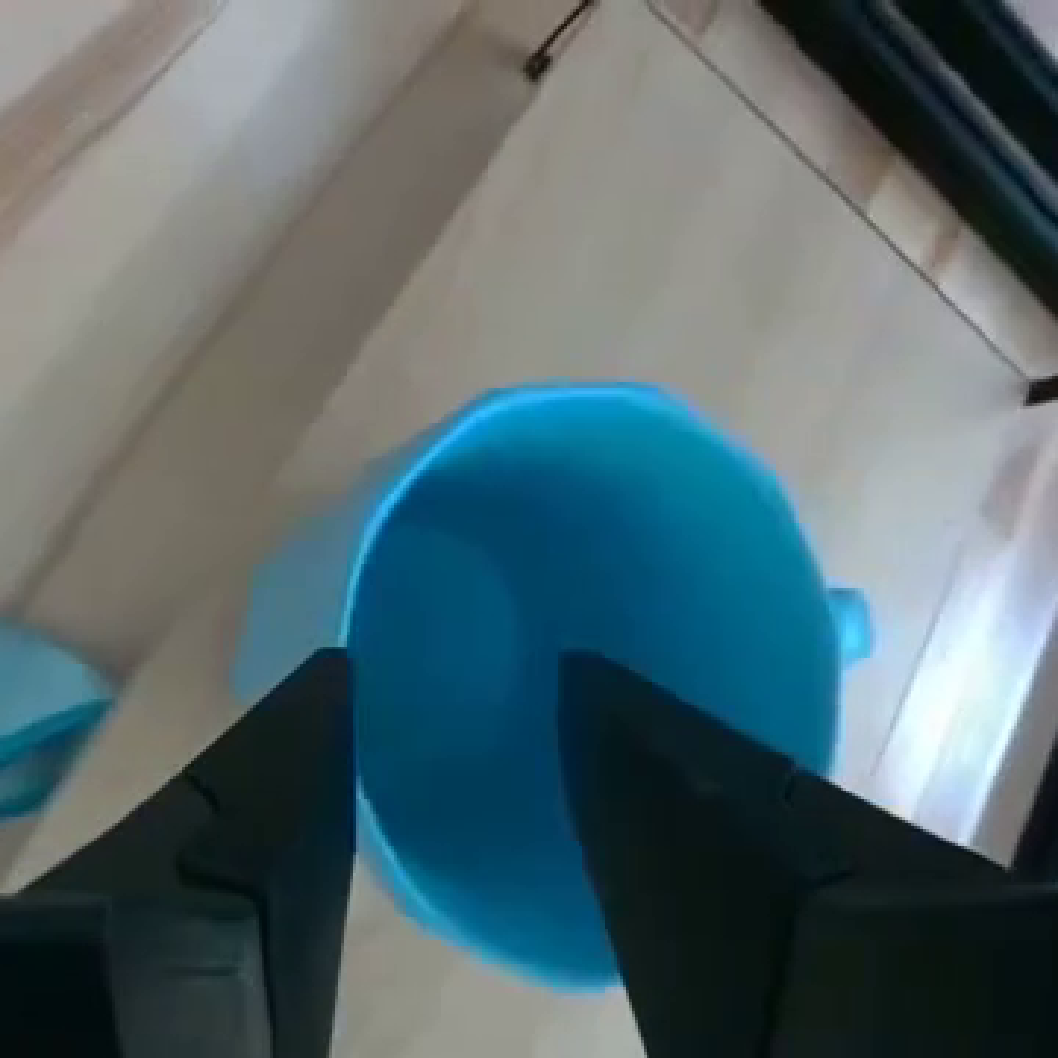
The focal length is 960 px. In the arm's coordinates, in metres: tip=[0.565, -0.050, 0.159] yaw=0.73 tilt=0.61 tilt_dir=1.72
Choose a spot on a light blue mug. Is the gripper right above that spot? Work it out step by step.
Light blue mug: pixel (565, 527)
Spot straight below the gripper: (213, 674)
Gap right in the image ≈ 0.051 m
Gap up in the image ≈ 0.030 m
Image right, in the arm's axes = (cos(yaw), sin(yaw)) = (cos(0.73), sin(0.73)) = (0.745, 0.667)
Image up, in the arm's axes = (-sin(yaw), cos(yaw)) = (-0.667, 0.745)
Move = gap right × image right + gap up × image up = 0.051 × (0.745, 0.667) + 0.030 × (-0.667, 0.745) = (0.018, 0.056) m
Target = tip + move = (0.565, -0.050) + (0.018, 0.056) = (0.583, 0.006) m
Distance to move = √(0.018² + 0.056²) = 0.059 m
Lined up (within 0.02 m)? 0.059 ≥ 0.02, so no
